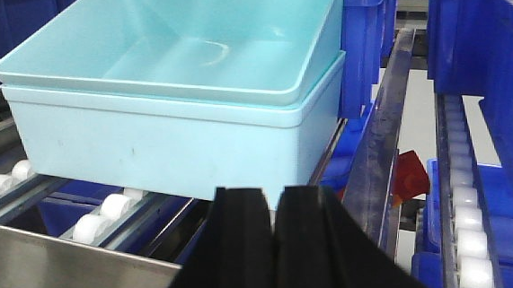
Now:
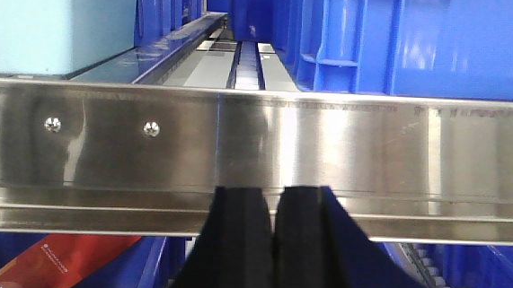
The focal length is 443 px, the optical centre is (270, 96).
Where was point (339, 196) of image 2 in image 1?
out of view
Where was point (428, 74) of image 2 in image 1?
out of view
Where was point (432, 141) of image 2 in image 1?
out of view
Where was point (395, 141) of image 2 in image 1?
out of view
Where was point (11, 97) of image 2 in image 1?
out of view
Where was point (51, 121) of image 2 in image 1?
out of view
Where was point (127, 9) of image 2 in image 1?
[334, 100]
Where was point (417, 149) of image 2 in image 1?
out of view
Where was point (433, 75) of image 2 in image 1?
out of view
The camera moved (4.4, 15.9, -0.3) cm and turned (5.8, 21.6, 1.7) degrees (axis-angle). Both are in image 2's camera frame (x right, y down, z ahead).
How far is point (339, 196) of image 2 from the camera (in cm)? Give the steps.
In image 1: out of view, so can't triangulate
Depth by eye ≈ 28.9 cm
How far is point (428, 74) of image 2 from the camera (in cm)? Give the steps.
In image 1: out of view, so can't triangulate
Depth by eye ≈ 33.5 cm
